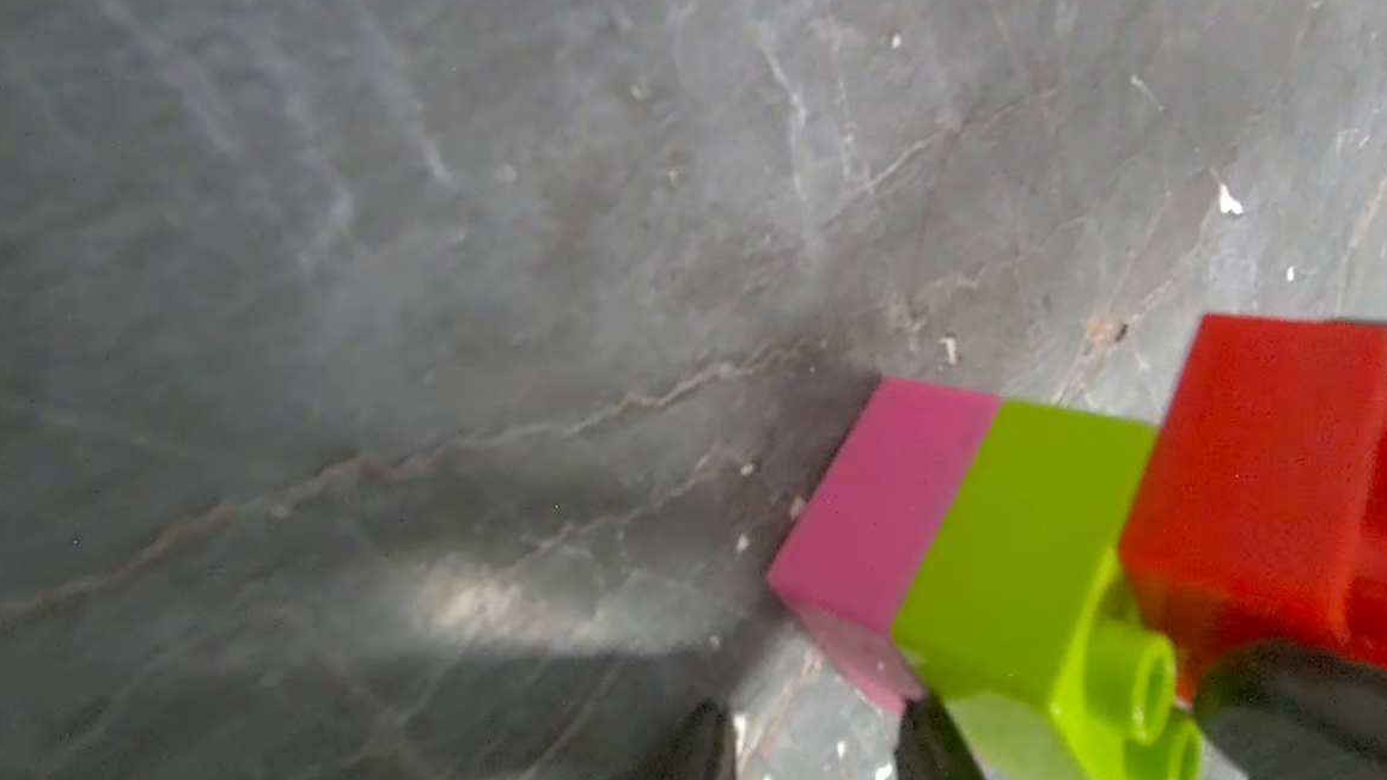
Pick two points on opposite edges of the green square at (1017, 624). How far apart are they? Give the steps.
Real size ≈ 2.5 cm
Opposite edges: (896, 642), (1135, 607)
Size in the image = √((1135 - 896)² + (642 - 607)²) = 242 px
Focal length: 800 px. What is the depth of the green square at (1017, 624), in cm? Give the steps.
Distance = focal length × real size / size in the image = 800 × 2.5 / 242 = 8.3 cm
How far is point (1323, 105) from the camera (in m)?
0.234
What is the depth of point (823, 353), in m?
0.105
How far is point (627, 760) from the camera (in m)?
0.091
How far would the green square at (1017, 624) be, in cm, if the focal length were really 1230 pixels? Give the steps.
Distance = focal length × real size / size in the image = 1230 × 2.5 / 242 = 12.7 cm
